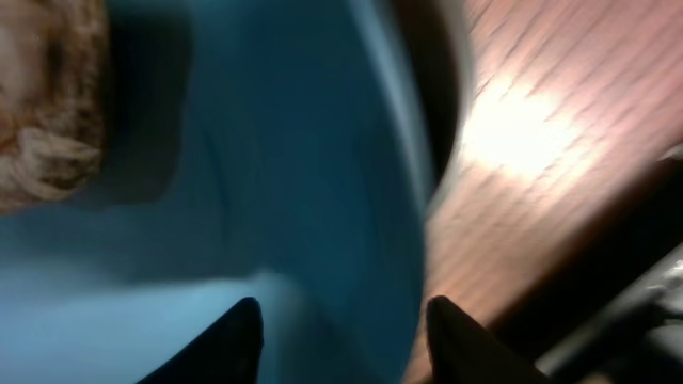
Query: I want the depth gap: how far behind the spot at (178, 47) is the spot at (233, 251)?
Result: 2.6 cm
